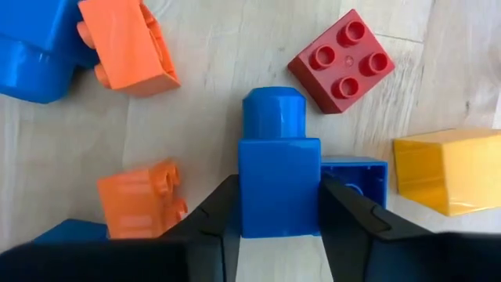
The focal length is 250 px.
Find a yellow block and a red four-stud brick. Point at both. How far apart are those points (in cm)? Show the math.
Yellow block: pixel (450, 171), depth ≈ 10.0 cm
Red four-stud brick: pixel (342, 61), depth ≈ 10.5 cm
Gap across the image ≈ 6.2 cm
Depth gap = 10.5 - 10.0 = 0.5 cm
Distance = √(gap across the image² + depth gap²) = √(6.2² + 0.5²) = 6.2 cm
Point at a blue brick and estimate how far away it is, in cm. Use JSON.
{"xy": [279, 174], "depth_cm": 9.4}
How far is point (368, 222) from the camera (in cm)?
6.6
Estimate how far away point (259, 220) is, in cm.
9.4
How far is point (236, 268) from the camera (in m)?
0.088
